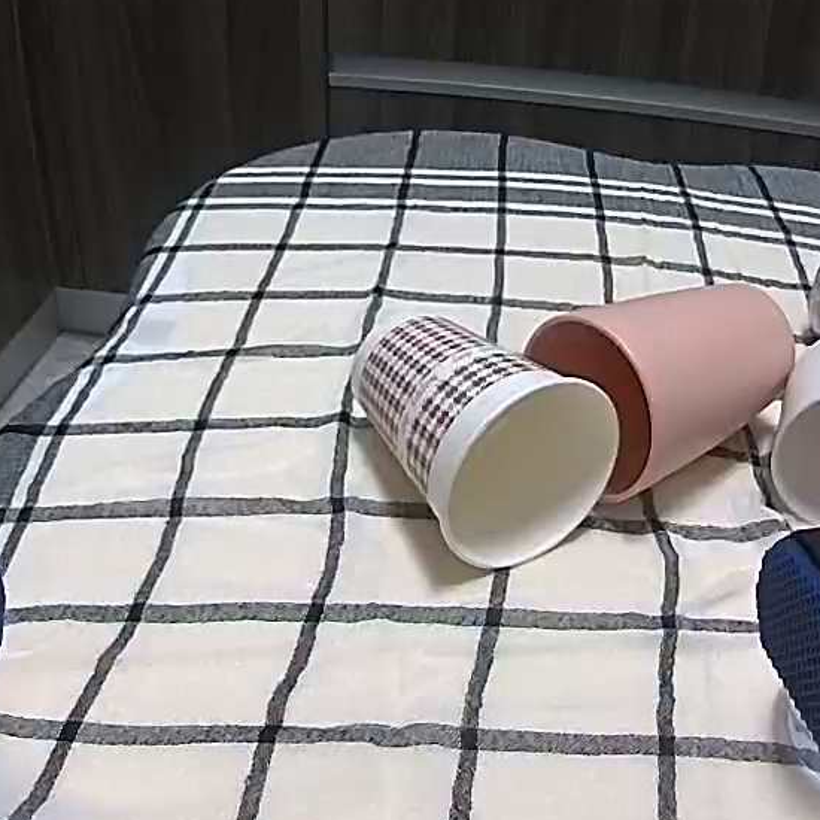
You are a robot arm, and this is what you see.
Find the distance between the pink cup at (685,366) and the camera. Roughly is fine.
325 millimetres.
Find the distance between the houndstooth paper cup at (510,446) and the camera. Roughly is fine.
300 millimetres.
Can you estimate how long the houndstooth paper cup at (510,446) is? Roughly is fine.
98 millimetres.
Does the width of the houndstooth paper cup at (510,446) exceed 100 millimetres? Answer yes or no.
No.
